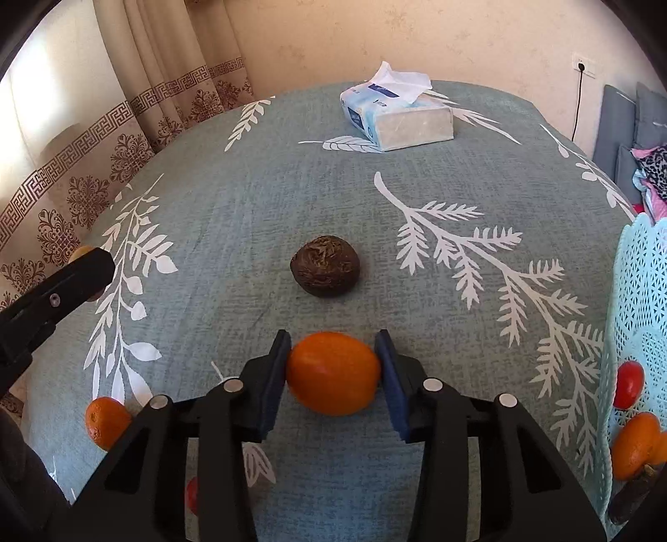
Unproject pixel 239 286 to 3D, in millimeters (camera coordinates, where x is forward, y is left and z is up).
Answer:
(168, 62, -9)

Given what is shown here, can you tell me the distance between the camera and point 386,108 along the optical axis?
0.662 ft

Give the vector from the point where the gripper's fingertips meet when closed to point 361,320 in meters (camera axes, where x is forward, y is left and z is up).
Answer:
(0.007, -0.016, 0.011)

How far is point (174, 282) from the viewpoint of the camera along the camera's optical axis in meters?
0.186

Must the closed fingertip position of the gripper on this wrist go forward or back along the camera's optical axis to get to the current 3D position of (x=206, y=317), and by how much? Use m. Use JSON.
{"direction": "forward", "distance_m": 0.029}

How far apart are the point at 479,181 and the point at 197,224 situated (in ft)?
0.870

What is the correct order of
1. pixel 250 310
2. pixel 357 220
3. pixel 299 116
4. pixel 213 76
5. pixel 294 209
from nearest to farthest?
1. pixel 250 310
2. pixel 357 220
3. pixel 294 209
4. pixel 299 116
5. pixel 213 76

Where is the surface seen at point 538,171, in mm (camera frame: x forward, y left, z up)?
(182, -212, 105)

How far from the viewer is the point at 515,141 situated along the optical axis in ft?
0.717

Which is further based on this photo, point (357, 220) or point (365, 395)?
point (357, 220)

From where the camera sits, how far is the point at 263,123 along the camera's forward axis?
0.349 meters

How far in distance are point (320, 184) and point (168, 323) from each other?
0.171m

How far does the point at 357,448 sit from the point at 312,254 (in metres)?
0.104

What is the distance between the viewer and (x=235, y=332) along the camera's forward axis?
147 millimetres

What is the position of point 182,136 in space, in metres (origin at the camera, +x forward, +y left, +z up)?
(0.427, 0.319, 0.294)

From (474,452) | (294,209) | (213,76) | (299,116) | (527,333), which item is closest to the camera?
(474,452)

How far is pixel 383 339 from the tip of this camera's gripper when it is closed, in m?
0.031

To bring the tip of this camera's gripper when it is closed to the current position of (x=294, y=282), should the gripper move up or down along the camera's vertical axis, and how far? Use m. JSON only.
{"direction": "up", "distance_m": 0.031}

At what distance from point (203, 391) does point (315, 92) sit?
450mm

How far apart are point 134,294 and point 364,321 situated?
209mm

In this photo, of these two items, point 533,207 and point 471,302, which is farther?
point 533,207

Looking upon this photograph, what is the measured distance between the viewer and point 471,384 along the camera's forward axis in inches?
4.01

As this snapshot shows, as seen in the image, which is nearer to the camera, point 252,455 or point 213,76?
point 252,455

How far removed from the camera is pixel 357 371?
0.096 m

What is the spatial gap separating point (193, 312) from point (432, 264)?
0.163 meters

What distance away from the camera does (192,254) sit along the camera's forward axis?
0.665 ft

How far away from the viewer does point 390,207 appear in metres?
0.184
